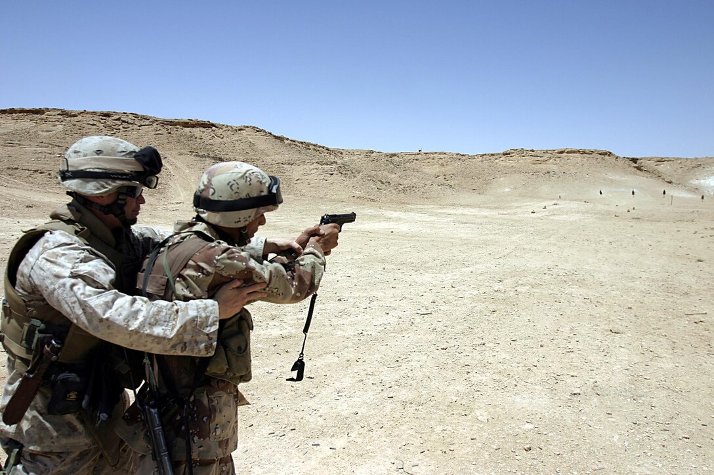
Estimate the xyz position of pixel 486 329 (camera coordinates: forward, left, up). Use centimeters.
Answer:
(574, -144, -102)

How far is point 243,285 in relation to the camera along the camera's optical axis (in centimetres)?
189

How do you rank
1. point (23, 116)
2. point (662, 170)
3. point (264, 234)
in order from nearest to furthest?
point (264, 234), point (23, 116), point (662, 170)

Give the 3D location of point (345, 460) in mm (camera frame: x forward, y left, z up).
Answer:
(3289, 73, -1428)

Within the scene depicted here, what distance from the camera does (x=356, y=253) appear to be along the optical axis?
1019 cm

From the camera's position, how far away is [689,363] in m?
4.83

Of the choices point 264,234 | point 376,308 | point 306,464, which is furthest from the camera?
point 264,234

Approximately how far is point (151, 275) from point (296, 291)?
21.6 inches

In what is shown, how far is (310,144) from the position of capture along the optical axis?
35.1m

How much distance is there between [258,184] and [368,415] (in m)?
2.40

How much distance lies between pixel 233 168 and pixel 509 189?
3202 cm

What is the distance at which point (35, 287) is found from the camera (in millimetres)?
1768

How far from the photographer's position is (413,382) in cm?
439

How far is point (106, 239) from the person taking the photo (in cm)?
203

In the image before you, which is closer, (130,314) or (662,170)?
(130,314)

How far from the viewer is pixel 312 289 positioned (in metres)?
2.15

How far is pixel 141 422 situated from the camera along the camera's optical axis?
6.61 feet

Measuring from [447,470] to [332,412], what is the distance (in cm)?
102

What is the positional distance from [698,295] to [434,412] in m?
5.40

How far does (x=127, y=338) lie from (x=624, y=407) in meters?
3.77

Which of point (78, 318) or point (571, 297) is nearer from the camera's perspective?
point (78, 318)

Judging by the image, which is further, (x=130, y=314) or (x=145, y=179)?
(x=145, y=179)

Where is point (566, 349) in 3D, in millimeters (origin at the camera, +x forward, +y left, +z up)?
(5160, -2092, -1123)
